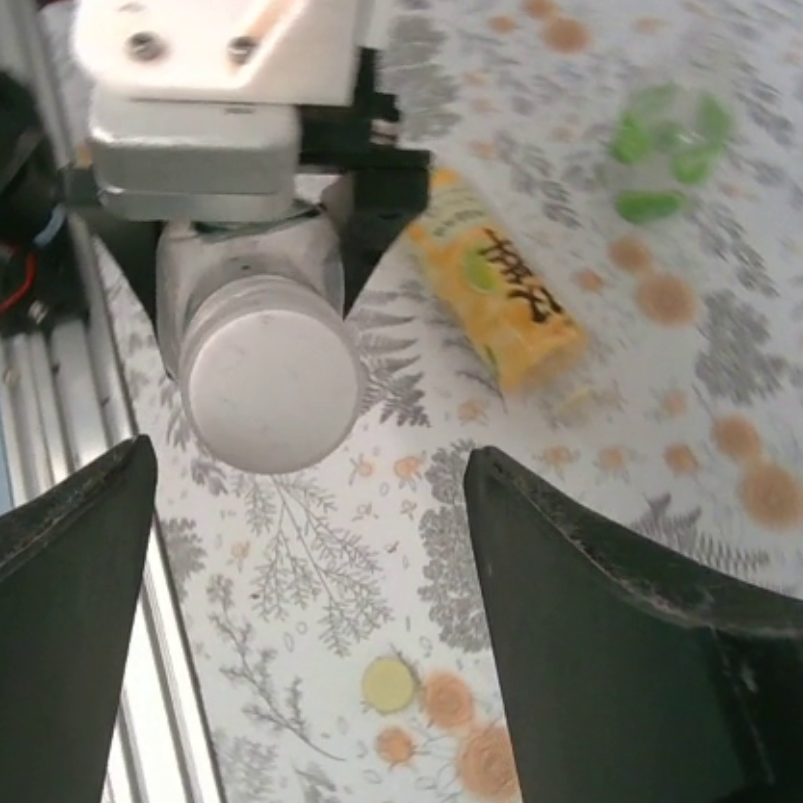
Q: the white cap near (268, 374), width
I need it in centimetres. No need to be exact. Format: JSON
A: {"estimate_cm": 4}
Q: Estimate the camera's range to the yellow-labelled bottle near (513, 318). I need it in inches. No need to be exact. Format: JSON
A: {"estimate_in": 18}
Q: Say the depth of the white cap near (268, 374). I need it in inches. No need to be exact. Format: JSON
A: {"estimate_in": 6}
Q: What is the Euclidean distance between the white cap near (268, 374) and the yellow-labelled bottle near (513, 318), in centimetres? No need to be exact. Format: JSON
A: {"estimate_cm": 34}
